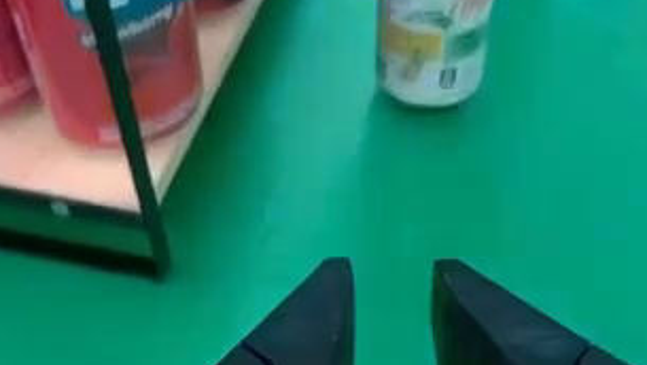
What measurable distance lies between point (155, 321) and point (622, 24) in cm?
35.1

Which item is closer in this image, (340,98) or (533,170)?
(533,170)

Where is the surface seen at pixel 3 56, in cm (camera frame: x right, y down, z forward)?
(-12.6, -5.0, 26.9)

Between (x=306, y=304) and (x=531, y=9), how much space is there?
1.362 feet

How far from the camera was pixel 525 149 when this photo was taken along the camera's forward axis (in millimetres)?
363

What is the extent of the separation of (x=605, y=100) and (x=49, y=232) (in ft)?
1.005

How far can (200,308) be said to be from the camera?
0.290 meters

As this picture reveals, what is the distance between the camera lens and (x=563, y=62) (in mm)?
418

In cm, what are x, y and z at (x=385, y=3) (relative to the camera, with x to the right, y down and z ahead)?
(3.0, -8.9, 33.7)

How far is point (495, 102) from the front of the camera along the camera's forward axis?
0.388 meters

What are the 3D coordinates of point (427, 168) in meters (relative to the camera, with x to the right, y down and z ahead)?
(0.053, -0.007, 0.352)

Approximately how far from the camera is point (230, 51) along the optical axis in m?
0.340

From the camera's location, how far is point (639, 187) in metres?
0.348

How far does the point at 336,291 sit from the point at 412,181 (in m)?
0.258

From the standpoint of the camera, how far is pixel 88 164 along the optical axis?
276 mm

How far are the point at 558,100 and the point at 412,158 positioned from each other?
102 mm

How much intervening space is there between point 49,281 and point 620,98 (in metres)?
0.320

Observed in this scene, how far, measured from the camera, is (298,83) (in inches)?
15.51

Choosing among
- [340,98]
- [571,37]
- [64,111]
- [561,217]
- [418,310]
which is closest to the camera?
[64,111]

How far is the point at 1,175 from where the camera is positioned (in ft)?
0.892

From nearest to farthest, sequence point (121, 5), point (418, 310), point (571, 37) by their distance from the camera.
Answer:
point (121, 5) → point (418, 310) → point (571, 37)

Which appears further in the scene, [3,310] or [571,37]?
[571,37]
